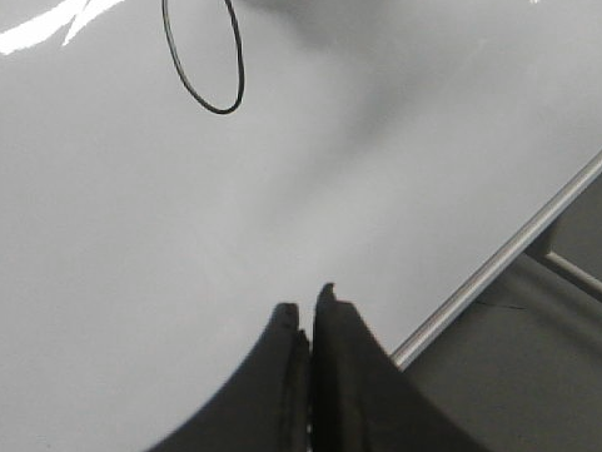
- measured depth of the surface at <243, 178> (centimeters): 37.7
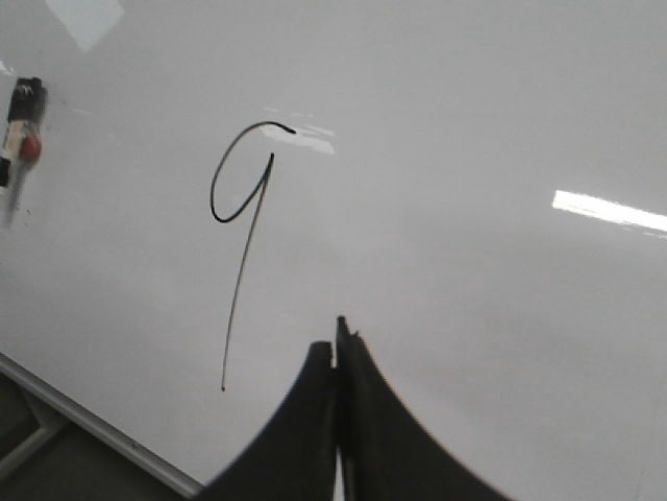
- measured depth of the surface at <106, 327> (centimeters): 48.4
